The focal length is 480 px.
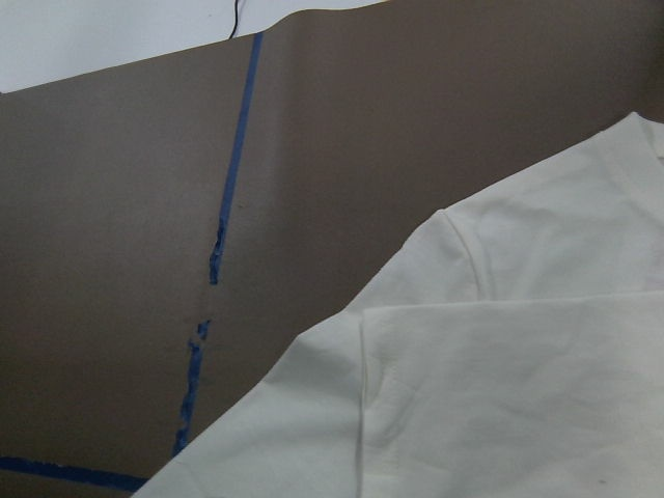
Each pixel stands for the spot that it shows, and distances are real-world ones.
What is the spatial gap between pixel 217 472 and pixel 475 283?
0.670 feet

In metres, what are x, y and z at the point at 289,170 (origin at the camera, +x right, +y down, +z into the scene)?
(-0.035, -0.062, 0.384)

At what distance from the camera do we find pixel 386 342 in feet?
0.994

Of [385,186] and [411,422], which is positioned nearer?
[411,422]

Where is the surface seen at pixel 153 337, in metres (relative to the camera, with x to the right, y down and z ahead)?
(-0.138, 0.069, 0.368)

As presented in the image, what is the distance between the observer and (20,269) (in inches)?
17.73

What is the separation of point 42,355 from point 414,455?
1.042ft

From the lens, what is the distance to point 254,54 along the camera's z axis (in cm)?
45.1

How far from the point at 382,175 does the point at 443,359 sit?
0.458 feet

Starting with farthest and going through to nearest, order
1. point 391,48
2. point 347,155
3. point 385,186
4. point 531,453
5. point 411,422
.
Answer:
point 391,48 > point 347,155 > point 385,186 > point 411,422 > point 531,453

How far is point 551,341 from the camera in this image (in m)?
0.271

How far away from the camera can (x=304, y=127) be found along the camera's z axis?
39.7 cm

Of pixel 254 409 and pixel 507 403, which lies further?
pixel 254 409

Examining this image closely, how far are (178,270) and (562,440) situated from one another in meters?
0.290

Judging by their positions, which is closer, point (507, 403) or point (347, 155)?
point (507, 403)

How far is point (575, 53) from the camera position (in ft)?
1.103

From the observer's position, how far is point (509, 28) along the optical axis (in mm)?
363

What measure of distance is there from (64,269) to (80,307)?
48 millimetres

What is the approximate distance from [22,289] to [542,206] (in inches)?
17.45

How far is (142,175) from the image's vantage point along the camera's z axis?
44.1 cm

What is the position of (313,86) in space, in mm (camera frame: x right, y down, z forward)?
(-17, -138, 410)

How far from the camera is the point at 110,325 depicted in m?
0.386

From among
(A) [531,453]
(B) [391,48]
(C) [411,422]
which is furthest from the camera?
(B) [391,48]
